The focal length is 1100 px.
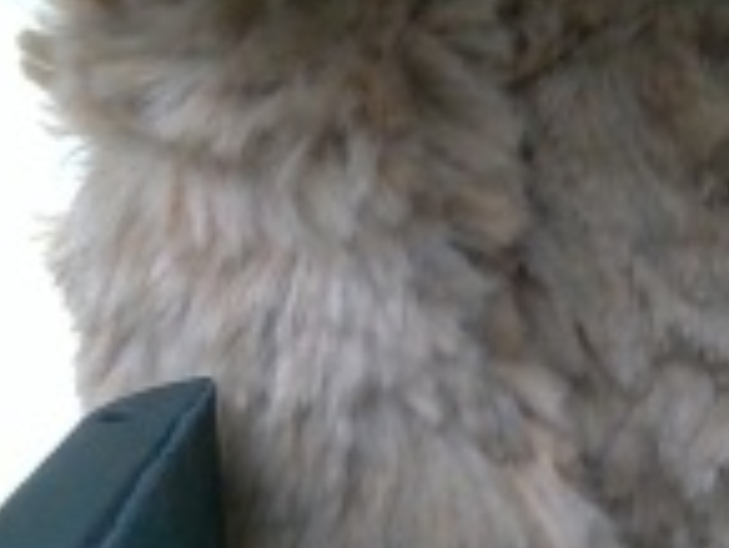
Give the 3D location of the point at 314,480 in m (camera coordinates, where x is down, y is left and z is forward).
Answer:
(0.020, 0.005, 0.105)

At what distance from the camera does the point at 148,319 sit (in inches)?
3.85

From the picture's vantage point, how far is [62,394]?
21.2 cm

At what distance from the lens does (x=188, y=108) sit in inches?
4.03

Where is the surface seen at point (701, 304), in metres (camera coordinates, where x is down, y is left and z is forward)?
(0.003, -0.034, 0.107)

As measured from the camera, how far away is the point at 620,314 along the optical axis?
110 mm

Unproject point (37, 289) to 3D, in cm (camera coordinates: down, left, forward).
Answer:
(0.4, 6.6, 23.2)

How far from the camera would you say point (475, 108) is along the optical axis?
0.101m

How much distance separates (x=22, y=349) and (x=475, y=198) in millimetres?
144

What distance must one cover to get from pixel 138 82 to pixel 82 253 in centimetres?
1.6

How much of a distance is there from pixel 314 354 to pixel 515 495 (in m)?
0.024

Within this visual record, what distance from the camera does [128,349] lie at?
0.093 m

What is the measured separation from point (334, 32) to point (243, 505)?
4.3cm

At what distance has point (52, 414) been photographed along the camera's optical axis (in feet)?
0.685

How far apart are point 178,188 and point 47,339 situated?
0.128 meters

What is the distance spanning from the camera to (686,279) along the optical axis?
10.6cm

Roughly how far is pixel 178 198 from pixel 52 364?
124 millimetres

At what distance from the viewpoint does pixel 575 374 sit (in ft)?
0.371
